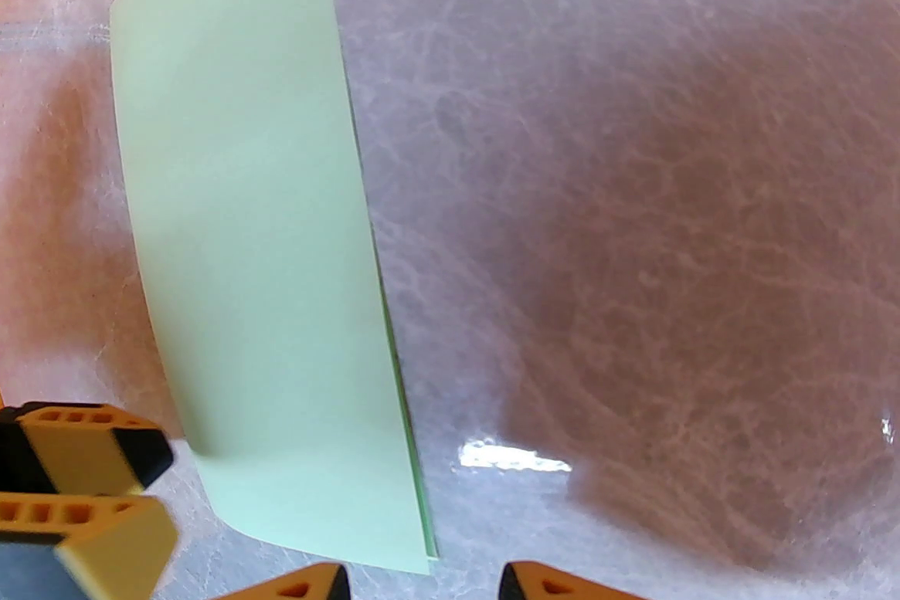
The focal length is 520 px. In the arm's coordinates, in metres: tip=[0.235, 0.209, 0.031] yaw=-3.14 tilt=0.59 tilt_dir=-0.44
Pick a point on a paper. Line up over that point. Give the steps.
Paper: pixel (239, 148)
Spot straight below the gripper: (487, 497)
Gap right in the picture ≈ -0.075 m
Gap up in the picture ≈ 0.081 m
Picture right, in the arm's axes = (cos(yaw), sin(yaw)) = (cos(-3.14), sin(-3.14)) = (-1.000, -0.002)
Picture up, in the arm's axes = (-sin(yaw), cos(yaw)) = (0.002, -1.000)
Move = gap right × picture right + gap up × picture up = -0.075 × (-1.000, -0.002) + 0.081 × (0.002, -1.000) = (0.075, -0.081) m
New position = tip + move = (0.235, 0.209) + (0.075, -0.081) = (0.310, 0.128) m
Distance to move = √(0.075² + (-0.081)²) = 0.110 m
Lined up before moving (within 0.02 m)? 0.110 ≥ 0.02, so no
